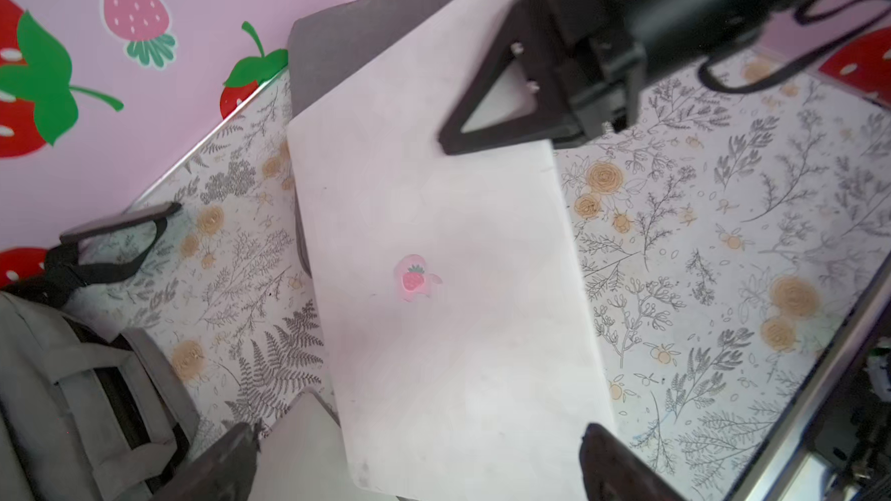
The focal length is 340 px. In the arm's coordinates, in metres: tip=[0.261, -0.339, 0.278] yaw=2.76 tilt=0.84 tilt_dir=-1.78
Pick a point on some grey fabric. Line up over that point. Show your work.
Grey fabric: at (44, 456)
Spot straight below the gripper: (463, 398)
Offset right in the image ~ -0.382 m
Offset up in the image ~ -0.051 m
Image right, in the arm's axes = (cos(yaw), sin(yaw)) = (cos(2.76), sin(2.76)) = (-0.928, 0.372)
Image up, in the arm's axes = (-sin(yaw), cos(yaw)) = (-0.372, -0.928)
Move = offset right * image right + offset up * image up = -0.382 * (-0.928, 0.372) + (-0.051) * (-0.372, -0.928) = (0.373, -0.095) m
New position = tip + move = (0.261, -0.339) + (0.373, -0.095) = (0.634, -0.434) m
Distance to move = sqrt(0.373**2 + (-0.095)**2) = 0.385 m
Lined up before moving (within 0.02 m)? 0.385 >= 0.02, so no
